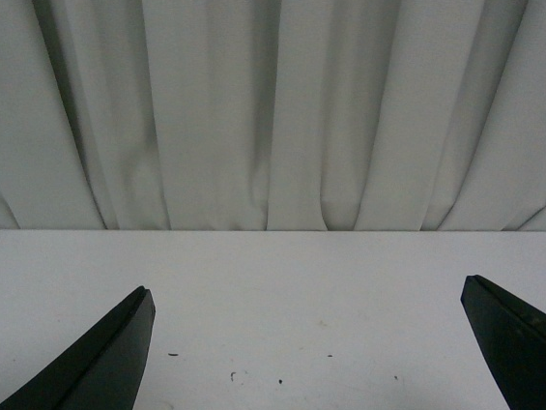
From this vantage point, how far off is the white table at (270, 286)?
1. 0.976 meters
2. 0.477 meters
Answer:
2
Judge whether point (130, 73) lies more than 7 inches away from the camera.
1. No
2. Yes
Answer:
2
